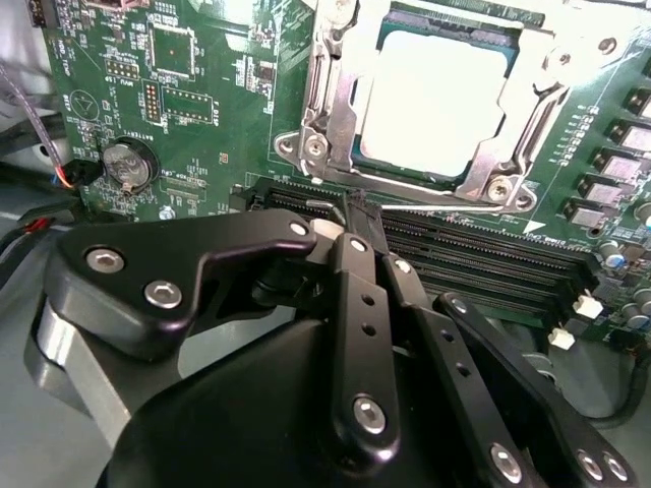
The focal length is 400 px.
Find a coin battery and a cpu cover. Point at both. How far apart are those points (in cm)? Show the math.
Coin battery: at (127, 164), depth: about 16.8 cm
Cpu cover: at (335, 71), depth: about 13.3 cm
Offset in the image plane: about 8.9 cm
Depth offset = 16.8 - 13.3 = 3.5 cm
Total distance = sqrt(offset in the image plane^2 + depth offset^2) = sqrt(8.9^2 + 3.5^2) = 9.6 cm
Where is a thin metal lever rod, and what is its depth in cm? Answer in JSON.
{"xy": [321, 204], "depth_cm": 16.2}
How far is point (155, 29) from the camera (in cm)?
14.0
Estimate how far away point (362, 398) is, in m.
0.067
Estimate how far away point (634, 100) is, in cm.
12.7
